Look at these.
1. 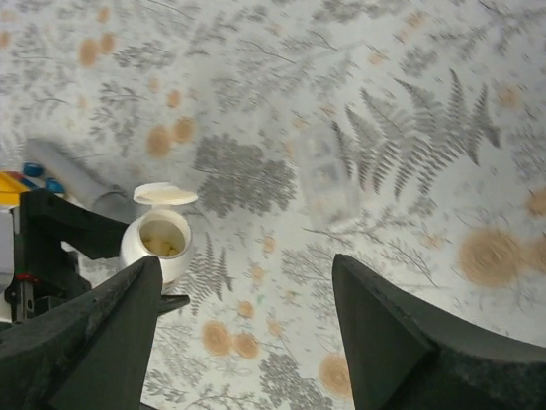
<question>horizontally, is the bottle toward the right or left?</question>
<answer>left</answer>
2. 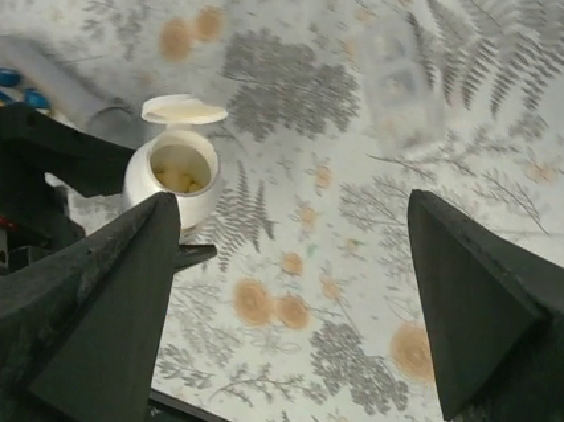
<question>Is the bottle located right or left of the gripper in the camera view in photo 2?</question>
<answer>left</answer>
